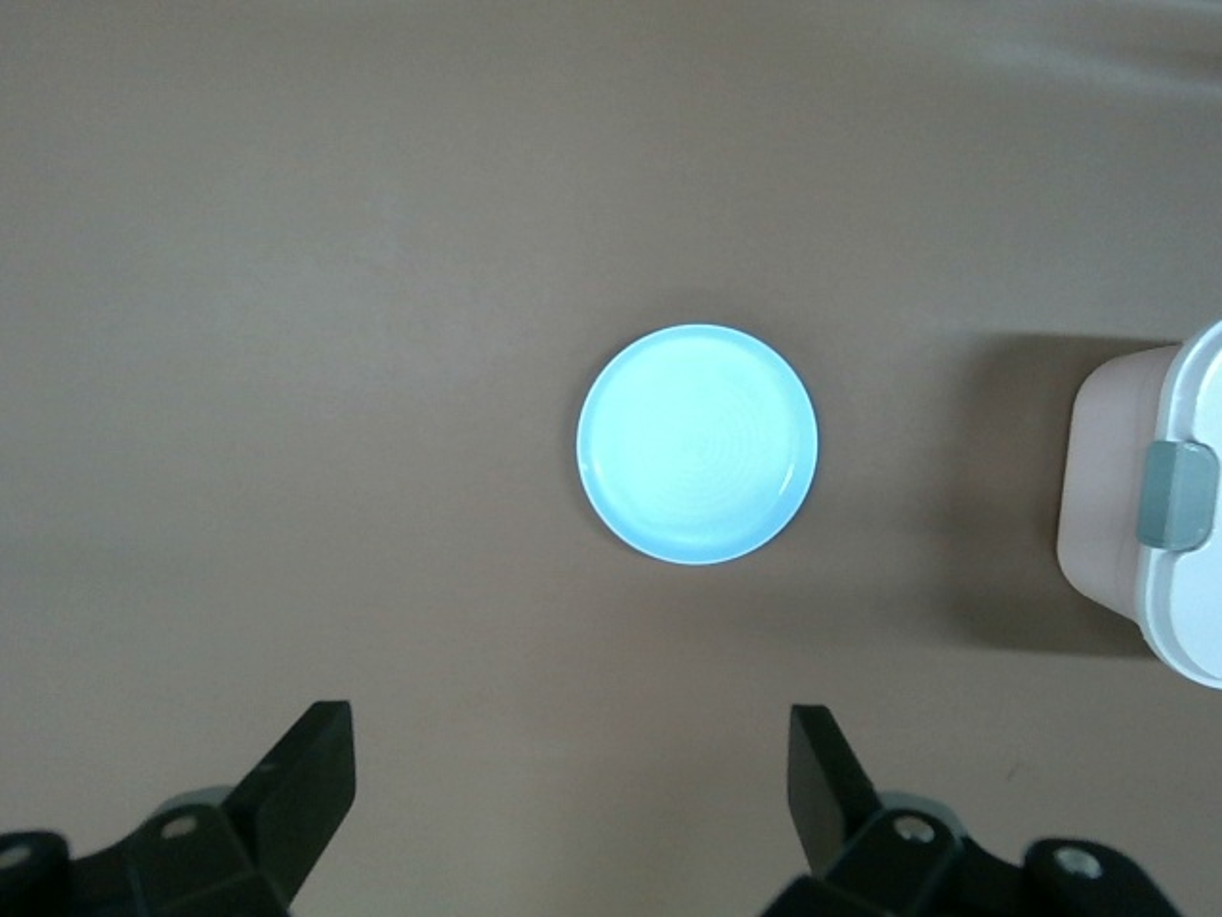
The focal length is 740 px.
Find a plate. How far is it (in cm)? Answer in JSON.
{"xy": [697, 428], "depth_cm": 58.3}
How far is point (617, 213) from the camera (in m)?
0.575
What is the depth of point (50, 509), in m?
0.590
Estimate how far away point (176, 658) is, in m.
0.601
